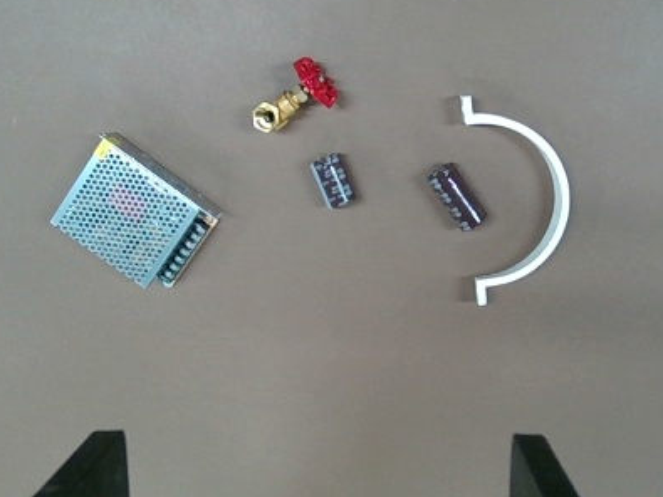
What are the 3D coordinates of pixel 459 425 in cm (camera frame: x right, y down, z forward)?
(13.3, 18.3, 67.6)

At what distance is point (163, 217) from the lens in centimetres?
61.7

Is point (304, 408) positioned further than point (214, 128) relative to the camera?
Yes

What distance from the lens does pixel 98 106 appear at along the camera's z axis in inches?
24.75

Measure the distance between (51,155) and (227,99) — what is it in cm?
18.4

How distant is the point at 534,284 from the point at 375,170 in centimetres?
19.4

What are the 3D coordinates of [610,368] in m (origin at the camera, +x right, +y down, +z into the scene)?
(0.282, 0.121, 0.649)

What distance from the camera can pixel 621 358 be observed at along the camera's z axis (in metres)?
0.646

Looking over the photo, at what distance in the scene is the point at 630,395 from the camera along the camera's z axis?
2.146 feet

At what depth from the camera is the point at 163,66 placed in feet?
2.017

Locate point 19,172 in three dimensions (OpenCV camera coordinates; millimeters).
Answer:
(-308, -76, 650)

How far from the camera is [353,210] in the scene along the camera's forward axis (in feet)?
2.075

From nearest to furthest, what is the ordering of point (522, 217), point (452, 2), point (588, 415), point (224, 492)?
point (452, 2)
point (522, 217)
point (588, 415)
point (224, 492)

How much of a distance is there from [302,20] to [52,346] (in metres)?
0.419

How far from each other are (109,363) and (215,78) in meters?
0.315

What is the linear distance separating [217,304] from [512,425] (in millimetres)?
328

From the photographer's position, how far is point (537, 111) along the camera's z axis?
596mm

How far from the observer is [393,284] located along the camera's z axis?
2.121 feet

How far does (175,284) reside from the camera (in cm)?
66.5

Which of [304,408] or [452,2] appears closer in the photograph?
[452,2]

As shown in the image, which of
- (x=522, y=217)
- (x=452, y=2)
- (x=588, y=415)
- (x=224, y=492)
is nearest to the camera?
(x=452, y=2)

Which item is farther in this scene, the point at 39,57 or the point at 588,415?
the point at 588,415

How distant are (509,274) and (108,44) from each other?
43.7 cm
